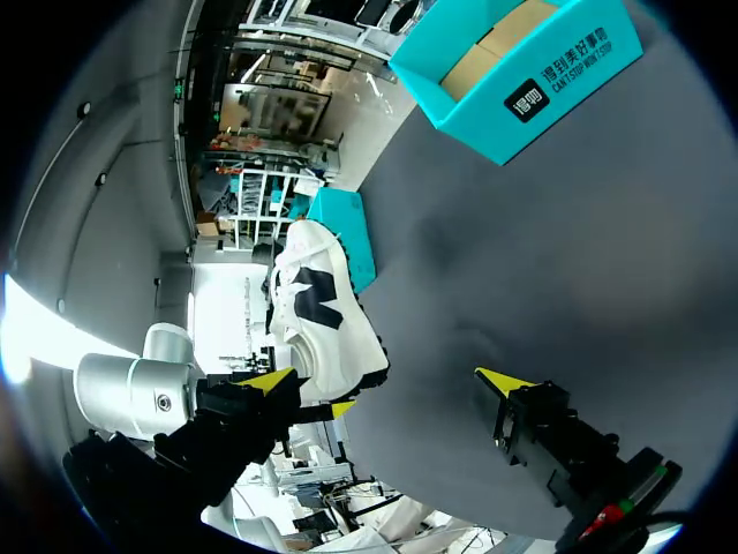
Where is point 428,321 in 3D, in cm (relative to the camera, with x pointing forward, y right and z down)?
(47.6, 8.2, 7.4)

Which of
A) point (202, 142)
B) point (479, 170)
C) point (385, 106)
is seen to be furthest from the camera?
point (202, 142)

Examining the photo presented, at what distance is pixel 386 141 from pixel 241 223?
3513 millimetres

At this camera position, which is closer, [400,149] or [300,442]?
[400,149]

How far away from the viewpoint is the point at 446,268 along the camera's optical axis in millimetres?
434

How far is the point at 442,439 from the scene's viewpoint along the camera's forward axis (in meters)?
0.42

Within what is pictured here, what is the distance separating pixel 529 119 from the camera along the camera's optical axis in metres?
0.23

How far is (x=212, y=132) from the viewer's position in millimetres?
2890

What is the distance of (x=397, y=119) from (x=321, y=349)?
2.38m

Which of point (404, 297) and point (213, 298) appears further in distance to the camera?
point (213, 298)

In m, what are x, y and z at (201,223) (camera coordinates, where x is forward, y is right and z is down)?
(3.563, -3.594, -1.176)

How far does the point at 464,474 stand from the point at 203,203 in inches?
161.19

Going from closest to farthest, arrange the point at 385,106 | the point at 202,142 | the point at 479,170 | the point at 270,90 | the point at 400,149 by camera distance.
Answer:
the point at 479,170
the point at 400,149
the point at 385,106
the point at 202,142
the point at 270,90

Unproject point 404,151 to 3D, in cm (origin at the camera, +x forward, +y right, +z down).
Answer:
(54.1, 4.2, -33.0)

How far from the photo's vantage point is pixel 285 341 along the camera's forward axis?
292 millimetres

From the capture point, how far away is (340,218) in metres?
0.67

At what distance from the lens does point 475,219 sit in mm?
373

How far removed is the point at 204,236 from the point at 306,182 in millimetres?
3078

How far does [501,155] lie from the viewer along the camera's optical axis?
11.59 inches

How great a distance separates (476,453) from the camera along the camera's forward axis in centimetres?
34.3

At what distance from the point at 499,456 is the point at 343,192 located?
784 millimetres

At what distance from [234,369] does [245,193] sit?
9.262ft
